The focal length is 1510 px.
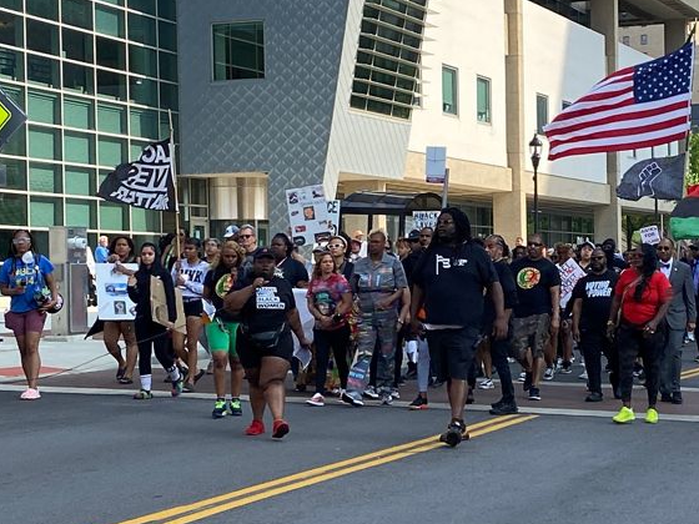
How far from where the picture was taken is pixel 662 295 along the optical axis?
15.0 m

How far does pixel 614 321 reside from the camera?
601 inches

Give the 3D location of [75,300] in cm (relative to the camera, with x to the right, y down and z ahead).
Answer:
(-527, 74, 2979)

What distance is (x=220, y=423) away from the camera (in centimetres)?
1441

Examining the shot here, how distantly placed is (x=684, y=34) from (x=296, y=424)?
66.6 metres

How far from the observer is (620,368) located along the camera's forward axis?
48.9 ft

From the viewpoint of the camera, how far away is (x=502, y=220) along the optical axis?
58.0 metres

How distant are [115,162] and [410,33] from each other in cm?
925

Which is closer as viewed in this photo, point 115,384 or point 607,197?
point 115,384

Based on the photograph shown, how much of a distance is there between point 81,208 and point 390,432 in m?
28.5

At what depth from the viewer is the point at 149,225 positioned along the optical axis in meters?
42.6

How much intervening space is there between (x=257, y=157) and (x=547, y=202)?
2422 centimetres

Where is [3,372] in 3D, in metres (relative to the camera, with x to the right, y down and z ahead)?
(-4.54, 1.46, 20.35)

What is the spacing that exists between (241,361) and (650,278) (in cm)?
435

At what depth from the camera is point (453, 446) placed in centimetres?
1244

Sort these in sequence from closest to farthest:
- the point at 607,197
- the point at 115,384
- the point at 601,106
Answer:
the point at 115,384 < the point at 601,106 < the point at 607,197

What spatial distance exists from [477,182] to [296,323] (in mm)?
40325

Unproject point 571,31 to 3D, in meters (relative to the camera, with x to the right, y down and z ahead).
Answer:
(9.27, -9.66, 62.88)

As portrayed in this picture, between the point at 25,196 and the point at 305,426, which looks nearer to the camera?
the point at 305,426

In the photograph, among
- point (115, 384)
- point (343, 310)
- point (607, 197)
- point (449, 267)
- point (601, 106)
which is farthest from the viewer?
point (607, 197)

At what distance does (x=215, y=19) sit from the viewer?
43184mm

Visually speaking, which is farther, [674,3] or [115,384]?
[674,3]

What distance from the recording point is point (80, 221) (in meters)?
40.7
